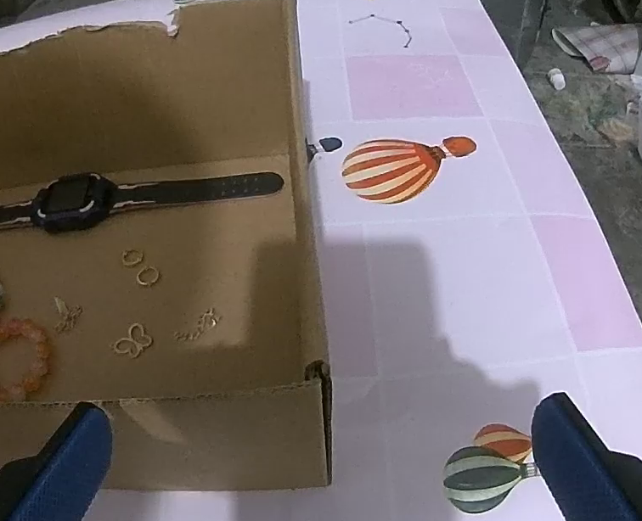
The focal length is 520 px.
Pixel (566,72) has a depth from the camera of 1274 millimetres.
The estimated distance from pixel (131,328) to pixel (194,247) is 62 millimetres.
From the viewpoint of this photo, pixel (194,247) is 295 millimetres away.
